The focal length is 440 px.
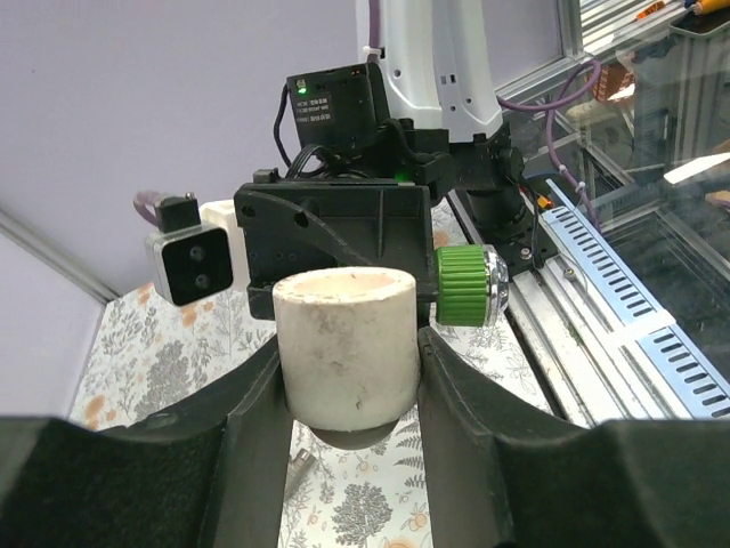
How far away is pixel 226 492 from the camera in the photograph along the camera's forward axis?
6.3cm

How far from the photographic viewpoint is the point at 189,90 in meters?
0.704

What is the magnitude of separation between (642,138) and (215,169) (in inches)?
26.59

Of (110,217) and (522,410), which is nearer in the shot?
(522,410)

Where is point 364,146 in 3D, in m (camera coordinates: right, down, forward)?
(-0.002, -0.088, 0.295)

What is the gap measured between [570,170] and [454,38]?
277 mm

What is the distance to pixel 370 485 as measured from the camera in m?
0.446

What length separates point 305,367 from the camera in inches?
4.33

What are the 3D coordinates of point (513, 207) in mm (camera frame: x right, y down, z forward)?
(181, -90, 548)

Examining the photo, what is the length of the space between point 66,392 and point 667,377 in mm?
891

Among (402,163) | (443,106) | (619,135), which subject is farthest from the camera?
(619,135)

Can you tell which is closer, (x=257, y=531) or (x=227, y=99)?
(x=257, y=531)

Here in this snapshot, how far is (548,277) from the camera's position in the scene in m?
0.507

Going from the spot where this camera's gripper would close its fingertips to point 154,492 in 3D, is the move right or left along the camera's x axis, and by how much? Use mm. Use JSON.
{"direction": "left", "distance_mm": 20}

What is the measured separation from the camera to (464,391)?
9.1cm

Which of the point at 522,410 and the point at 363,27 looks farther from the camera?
the point at 363,27

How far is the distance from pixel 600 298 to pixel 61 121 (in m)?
0.822

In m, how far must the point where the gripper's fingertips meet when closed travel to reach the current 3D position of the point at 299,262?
0.108

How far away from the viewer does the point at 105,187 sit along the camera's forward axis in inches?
31.10

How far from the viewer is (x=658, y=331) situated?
1.370 ft

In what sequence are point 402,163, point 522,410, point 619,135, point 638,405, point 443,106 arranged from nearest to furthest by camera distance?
1. point 522,410
2. point 402,163
3. point 638,405
4. point 443,106
5. point 619,135

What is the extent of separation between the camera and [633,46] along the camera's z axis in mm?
703

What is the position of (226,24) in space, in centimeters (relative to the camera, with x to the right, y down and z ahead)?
(-20.9, -37.8, 65.0)

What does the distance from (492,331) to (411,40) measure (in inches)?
12.10

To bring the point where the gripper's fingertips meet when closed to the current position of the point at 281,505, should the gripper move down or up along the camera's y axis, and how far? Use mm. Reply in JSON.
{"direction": "down", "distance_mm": 33}

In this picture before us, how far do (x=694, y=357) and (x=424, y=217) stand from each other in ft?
1.086

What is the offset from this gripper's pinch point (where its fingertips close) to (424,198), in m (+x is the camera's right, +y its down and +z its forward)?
(0.032, -0.059, 0.071)
